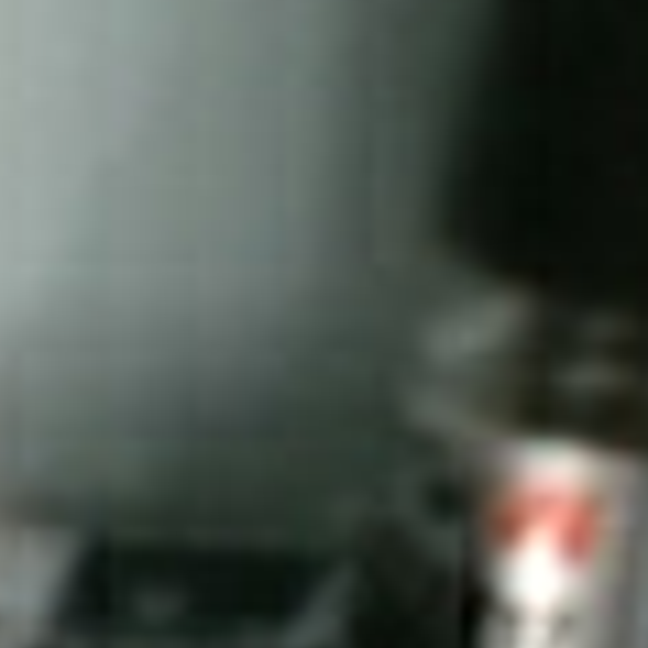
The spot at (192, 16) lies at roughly 2 in from the camera.
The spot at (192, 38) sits 2 in from the camera.
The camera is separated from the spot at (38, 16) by 2 in.
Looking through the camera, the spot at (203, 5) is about 2 in away.
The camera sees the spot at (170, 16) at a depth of 2 in.
